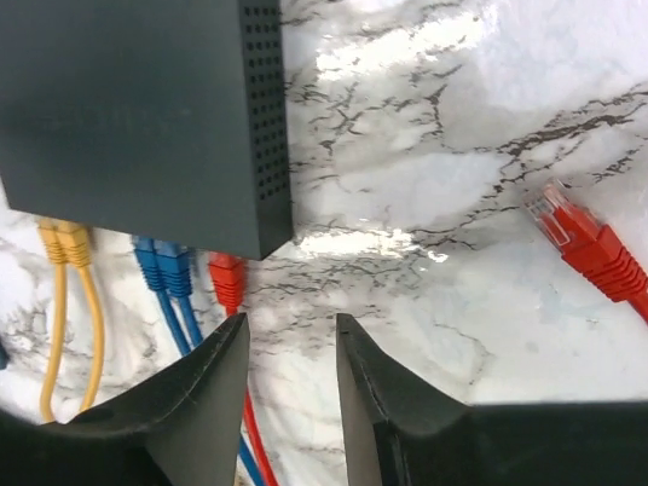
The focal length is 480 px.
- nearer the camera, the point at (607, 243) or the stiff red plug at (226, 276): the point at (607, 243)
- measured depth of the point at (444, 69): 5.8 inches
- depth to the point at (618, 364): 6.1 inches
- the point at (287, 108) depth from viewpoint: 6.9 inches
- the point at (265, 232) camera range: 6.9 inches
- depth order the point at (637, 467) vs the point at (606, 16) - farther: the point at (606, 16)
